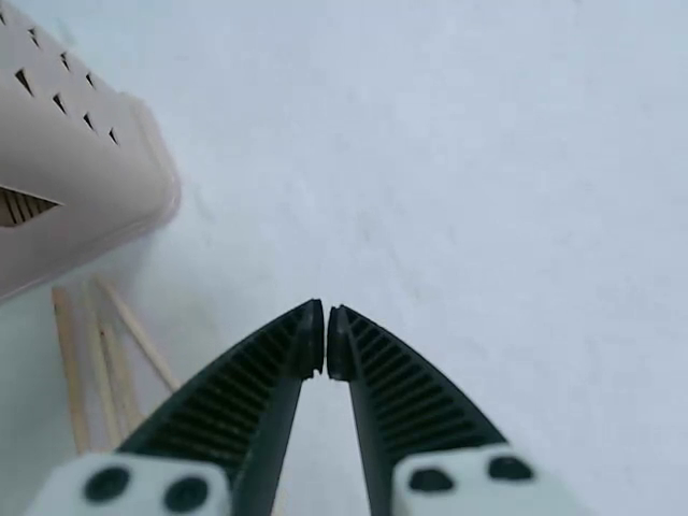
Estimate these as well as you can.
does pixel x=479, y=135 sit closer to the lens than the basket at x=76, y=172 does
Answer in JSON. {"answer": false}
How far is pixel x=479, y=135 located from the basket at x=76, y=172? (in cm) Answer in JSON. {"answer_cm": 16.8}
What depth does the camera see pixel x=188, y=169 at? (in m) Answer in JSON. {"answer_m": 0.237}
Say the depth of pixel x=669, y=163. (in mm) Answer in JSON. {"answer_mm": 219}
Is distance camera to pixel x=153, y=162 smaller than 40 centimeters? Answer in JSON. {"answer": true}
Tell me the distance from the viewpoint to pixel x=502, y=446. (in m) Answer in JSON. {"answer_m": 0.083}
